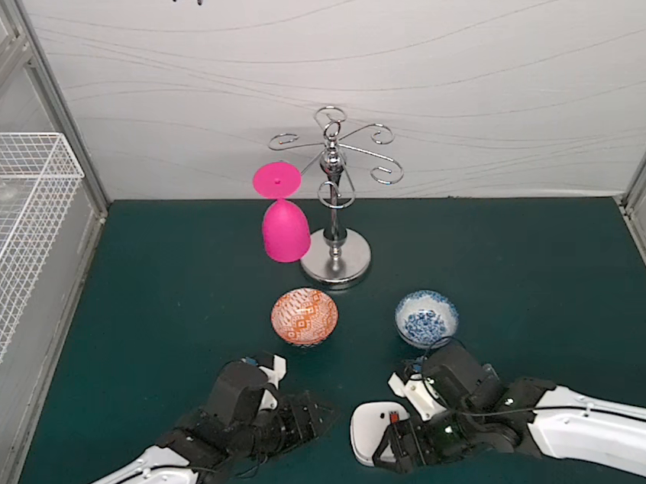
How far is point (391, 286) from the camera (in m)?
1.093
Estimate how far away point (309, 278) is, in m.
1.096
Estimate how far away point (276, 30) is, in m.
0.963
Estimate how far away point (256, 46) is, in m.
0.982
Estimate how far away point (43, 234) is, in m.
0.723
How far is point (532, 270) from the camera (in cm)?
112.3
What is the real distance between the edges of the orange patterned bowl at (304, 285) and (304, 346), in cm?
10.9
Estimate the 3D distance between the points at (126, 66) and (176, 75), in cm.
8.7
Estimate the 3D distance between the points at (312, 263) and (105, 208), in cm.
49.4
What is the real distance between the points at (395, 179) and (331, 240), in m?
0.215
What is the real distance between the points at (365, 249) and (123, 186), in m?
0.548
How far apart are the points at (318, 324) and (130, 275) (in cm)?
39.7
